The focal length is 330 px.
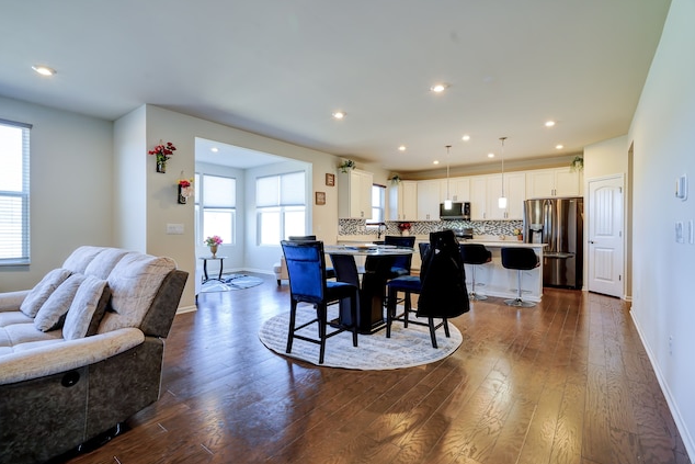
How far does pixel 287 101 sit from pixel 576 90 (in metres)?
3.18

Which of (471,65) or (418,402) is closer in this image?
(418,402)

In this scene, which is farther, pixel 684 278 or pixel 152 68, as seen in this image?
pixel 152 68

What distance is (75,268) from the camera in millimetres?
2729

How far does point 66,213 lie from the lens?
422 centimetres

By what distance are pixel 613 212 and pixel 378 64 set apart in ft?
15.6

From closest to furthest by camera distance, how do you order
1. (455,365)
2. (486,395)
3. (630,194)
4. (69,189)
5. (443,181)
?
(486,395) → (455,365) → (69,189) → (630,194) → (443,181)

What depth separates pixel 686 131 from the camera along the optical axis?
182cm

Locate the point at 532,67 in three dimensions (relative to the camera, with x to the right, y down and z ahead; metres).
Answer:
(1.69, -1.51, 3.02)

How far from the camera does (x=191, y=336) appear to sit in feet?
10.9

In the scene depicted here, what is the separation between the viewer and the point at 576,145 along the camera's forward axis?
5.81 meters

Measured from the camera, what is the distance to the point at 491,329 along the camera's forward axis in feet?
11.6

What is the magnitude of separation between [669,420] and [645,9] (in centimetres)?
260

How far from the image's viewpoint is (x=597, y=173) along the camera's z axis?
5.52 metres

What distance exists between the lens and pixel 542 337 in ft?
10.8

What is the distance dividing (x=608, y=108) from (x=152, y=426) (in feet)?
17.9

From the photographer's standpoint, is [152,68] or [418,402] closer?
[418,402]

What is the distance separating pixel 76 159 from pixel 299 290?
3755 millimetres

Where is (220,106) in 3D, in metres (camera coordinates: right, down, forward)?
(-1.56, -1.54, 4.06)

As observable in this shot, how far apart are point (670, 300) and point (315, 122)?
4094mm

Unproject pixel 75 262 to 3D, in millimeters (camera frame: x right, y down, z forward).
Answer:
(-2321, 262, 2803)

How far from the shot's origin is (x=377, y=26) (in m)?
2.43

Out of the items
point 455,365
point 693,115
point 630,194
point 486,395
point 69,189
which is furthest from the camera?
point 630,194
